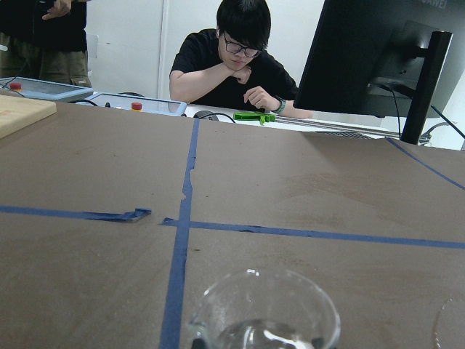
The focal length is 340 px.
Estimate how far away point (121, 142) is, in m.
0.468
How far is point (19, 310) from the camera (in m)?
0.186
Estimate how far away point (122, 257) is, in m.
0.240
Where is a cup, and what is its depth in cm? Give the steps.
Location: (257, 308)
Edges: (197, 308), (335, 308)
Span in pixels = 335 - 197 = 138 px
True span ≈ 9.0 cm
Distance = focal length * true span / span in pixels = 340 * 9.0 / 138 = 22.2 cm
